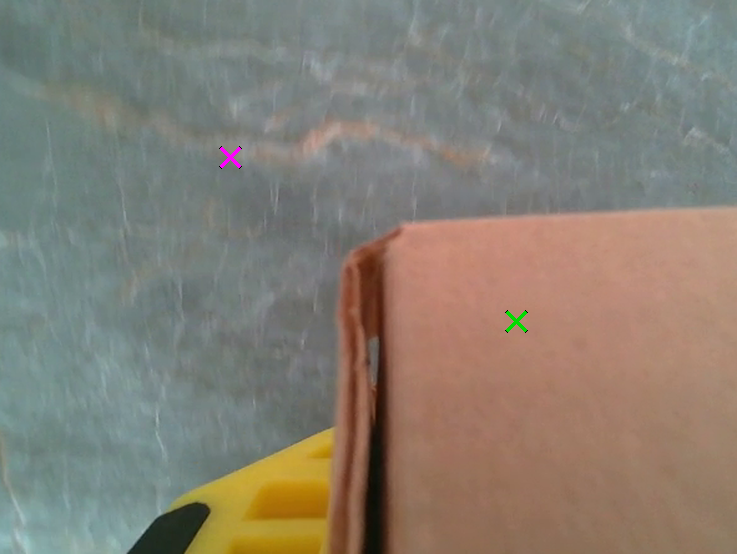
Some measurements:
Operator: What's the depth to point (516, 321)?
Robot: 0.065 m
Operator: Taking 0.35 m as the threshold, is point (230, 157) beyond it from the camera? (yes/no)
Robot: no
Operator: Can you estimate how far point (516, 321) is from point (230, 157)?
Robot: 0.139 m
